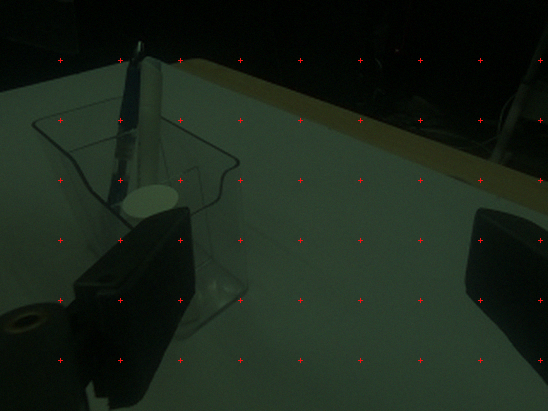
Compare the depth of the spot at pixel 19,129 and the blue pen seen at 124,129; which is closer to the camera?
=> the blue pen seen at 124,129
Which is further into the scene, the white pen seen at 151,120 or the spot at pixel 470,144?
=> the spot at pixel 470,144
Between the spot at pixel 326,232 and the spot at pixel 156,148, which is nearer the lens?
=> the spot at pixel 156,148
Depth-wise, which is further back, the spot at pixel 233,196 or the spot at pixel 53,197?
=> the spot at pixel 53,197
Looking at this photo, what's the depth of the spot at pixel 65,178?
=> 22.4 cm
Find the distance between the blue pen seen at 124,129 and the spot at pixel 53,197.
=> 14.6 cm
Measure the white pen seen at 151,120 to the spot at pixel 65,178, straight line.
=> 6.1 cm
